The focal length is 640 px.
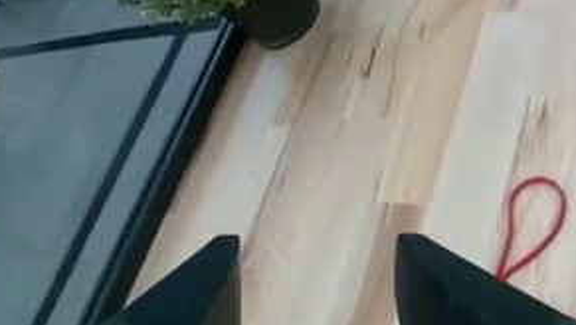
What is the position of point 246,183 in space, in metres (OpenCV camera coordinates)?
(-0.032, 0.016, 0.491)

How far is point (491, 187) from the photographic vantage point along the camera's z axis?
0.37 m

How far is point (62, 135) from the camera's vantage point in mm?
2468

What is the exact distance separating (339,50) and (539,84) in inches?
6.61

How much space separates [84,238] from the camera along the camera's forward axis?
2034mm

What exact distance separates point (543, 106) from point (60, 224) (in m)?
2.01

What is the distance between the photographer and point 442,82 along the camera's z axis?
0.43m

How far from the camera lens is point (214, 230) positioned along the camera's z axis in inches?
19.02

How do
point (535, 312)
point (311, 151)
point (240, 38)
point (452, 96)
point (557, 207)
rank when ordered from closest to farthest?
point (535, 312), point (557, 207), point (452, 96), point (311, 151), point (240, 38)

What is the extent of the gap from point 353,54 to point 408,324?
0.42m

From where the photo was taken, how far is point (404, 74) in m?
0.46

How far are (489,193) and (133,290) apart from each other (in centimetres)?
28.0

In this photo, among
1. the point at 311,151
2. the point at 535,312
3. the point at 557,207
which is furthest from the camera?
the point at 311,151

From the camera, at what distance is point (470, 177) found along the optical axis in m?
0.39

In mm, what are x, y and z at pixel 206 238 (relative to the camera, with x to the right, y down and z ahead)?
(-61, 57, 482)

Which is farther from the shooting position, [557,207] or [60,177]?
[60,177]

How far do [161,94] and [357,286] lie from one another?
1943 mm

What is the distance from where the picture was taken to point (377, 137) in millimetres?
441

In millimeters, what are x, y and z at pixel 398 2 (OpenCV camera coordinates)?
(86, -124, 502)

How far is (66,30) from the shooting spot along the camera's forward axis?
2.98 m

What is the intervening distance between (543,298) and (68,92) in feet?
8.38

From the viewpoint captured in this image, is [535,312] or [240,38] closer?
[535,312]
